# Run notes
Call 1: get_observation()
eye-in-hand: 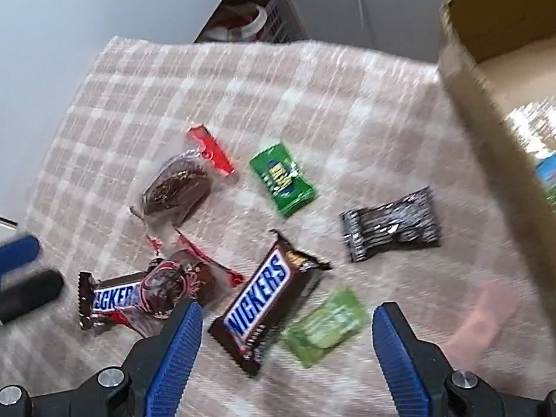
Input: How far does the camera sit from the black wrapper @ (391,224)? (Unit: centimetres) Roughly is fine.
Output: Approx. 18 centimeters.
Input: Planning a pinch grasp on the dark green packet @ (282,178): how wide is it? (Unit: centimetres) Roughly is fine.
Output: Approx. 2 centimeters.
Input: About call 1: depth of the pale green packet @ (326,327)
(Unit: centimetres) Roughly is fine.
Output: Approx. 18 centimeters.
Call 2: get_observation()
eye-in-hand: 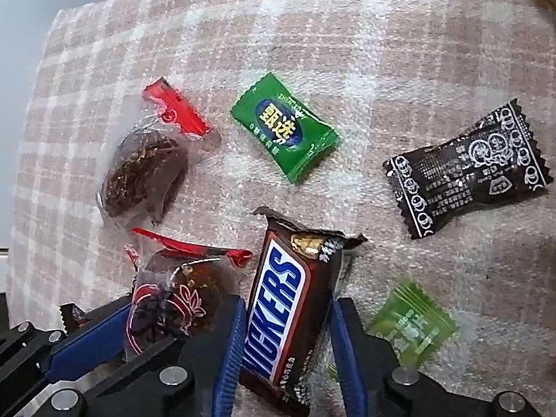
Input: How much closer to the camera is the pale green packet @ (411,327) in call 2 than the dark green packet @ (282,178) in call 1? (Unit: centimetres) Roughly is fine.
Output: 10 centimeters.
